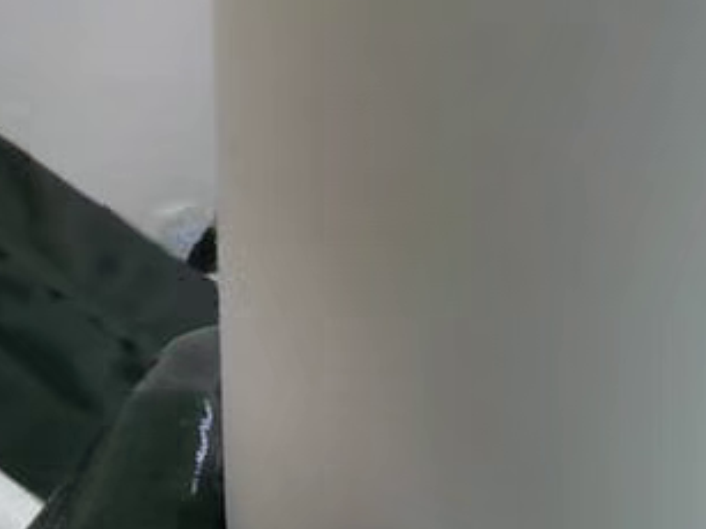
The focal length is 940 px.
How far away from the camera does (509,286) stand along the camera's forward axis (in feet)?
0.179

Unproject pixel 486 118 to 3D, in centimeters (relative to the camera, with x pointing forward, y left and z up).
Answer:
(5.1, -0.7, 0.8)

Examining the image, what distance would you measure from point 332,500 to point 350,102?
2.3 cm

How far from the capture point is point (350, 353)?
2.13 inches

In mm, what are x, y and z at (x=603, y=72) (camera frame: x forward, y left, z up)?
(49, -13, 10)

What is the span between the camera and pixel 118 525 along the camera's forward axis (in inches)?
2.37

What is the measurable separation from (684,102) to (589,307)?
0.042 ft

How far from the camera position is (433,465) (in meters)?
0.053

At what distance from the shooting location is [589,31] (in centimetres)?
4.8

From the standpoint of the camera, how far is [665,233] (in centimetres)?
5.4

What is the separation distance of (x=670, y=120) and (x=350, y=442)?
25 millimetres

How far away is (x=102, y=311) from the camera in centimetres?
54.0

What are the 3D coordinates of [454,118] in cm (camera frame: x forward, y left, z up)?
(5.1, -0.6, 0.8)

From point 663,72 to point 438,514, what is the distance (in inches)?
1.07

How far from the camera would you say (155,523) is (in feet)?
0.199

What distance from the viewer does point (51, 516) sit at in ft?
0.217

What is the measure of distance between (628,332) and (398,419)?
1.5 cm
